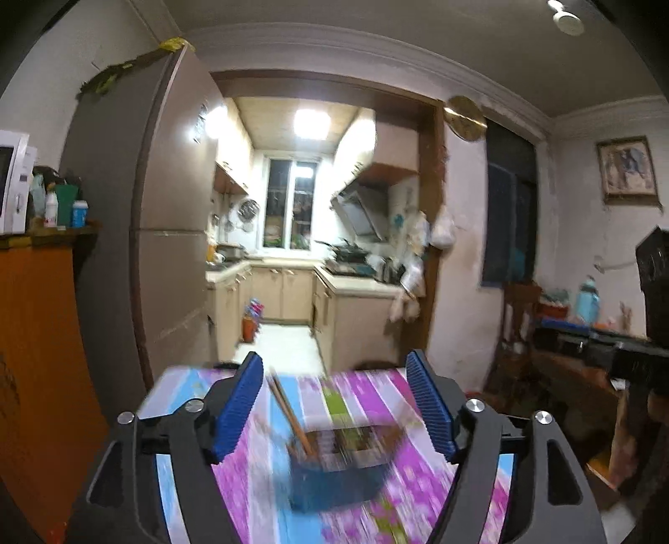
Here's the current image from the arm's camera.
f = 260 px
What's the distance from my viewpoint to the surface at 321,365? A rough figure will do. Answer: Approx. 224 centimetres
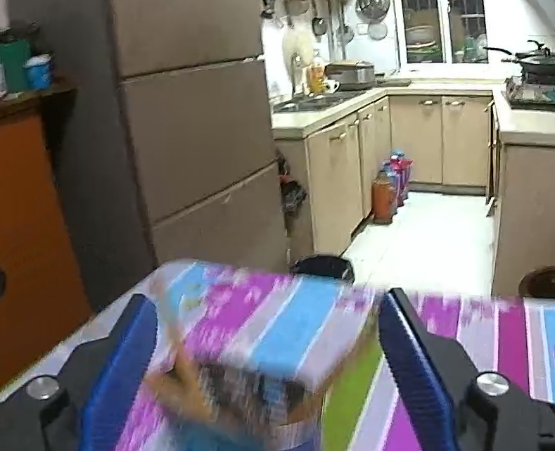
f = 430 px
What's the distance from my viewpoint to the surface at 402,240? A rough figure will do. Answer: Approx. 247 centimetres
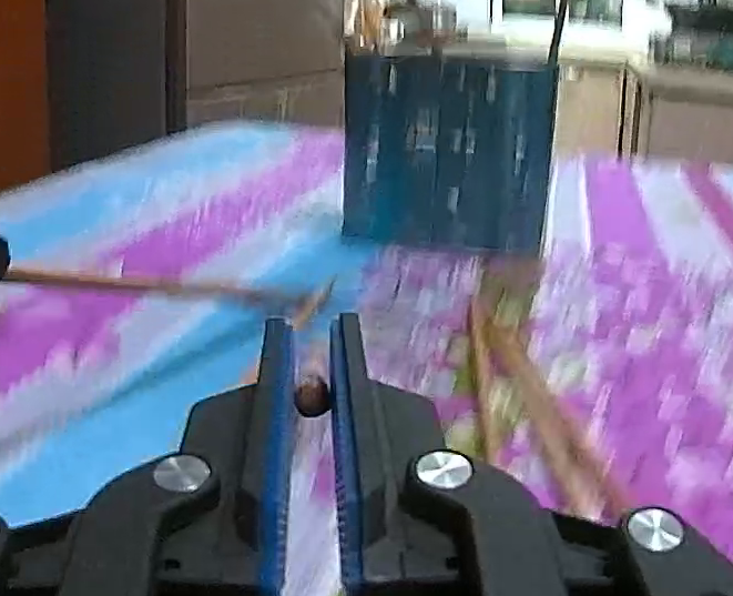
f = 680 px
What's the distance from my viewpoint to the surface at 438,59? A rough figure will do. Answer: Approx. 42 centimetres
